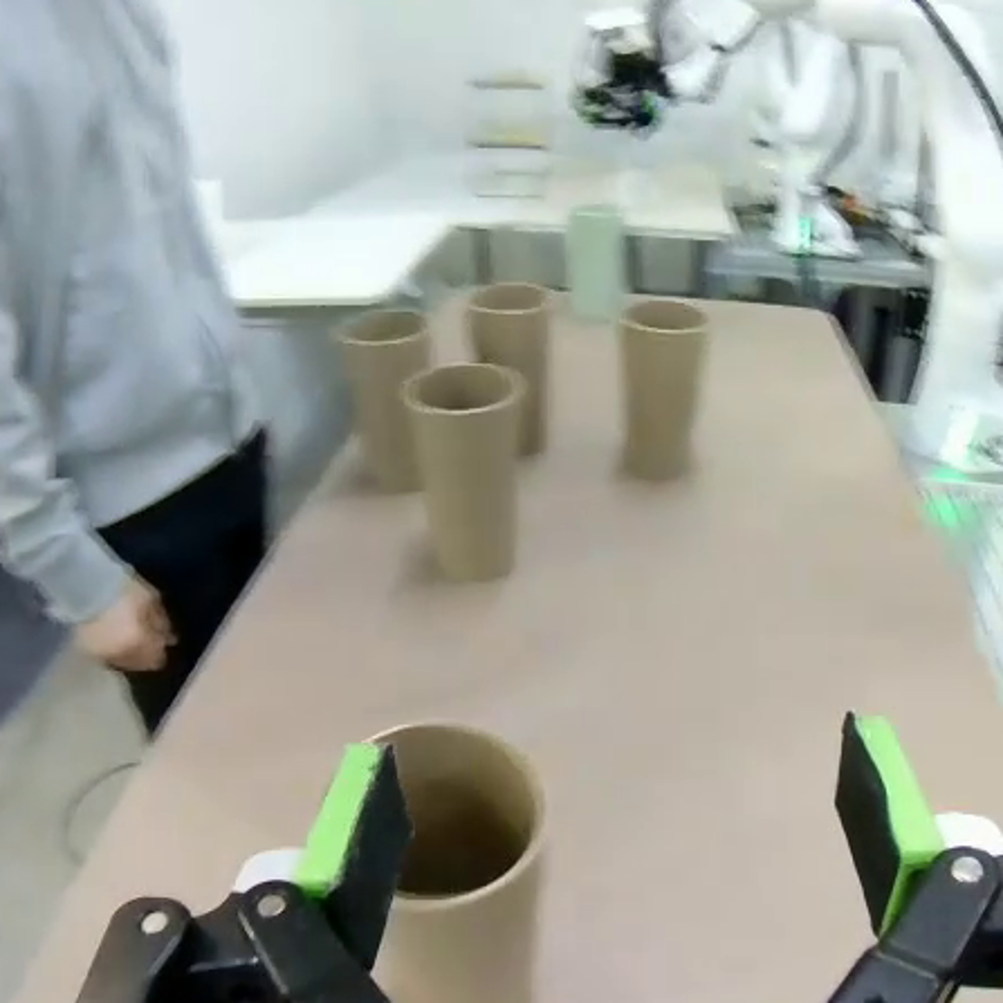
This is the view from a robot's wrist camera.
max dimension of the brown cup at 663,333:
0.17 m
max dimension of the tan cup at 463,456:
0.17 m
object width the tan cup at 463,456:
0.07 m
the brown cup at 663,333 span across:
0.07 m
